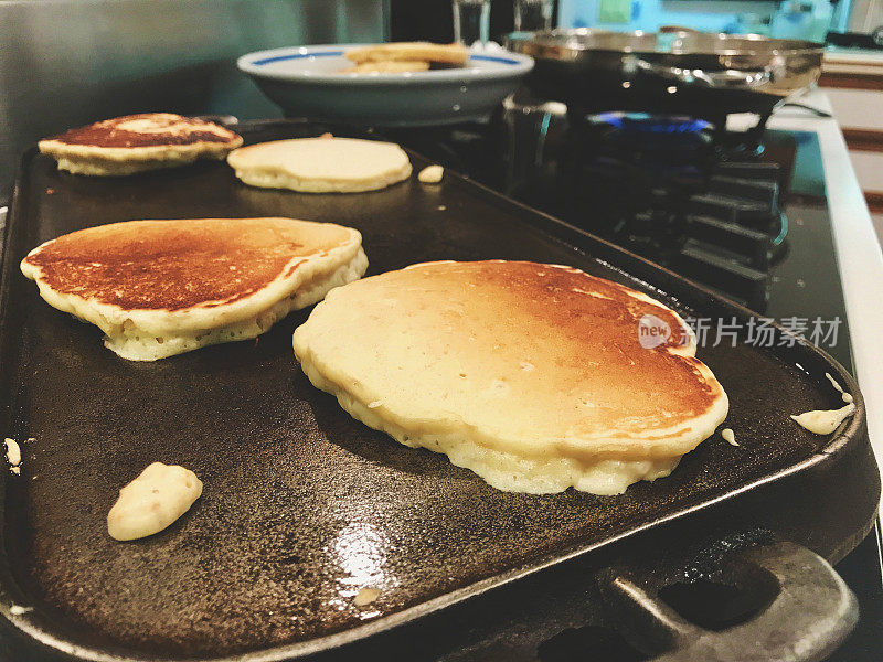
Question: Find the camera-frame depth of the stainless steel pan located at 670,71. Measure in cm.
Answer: 82.7 cm

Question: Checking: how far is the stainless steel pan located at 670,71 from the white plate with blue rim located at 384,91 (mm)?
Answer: 244 mm

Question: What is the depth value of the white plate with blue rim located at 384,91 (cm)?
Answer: 82.2 cm

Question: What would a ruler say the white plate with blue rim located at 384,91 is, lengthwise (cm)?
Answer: 23.9 cm

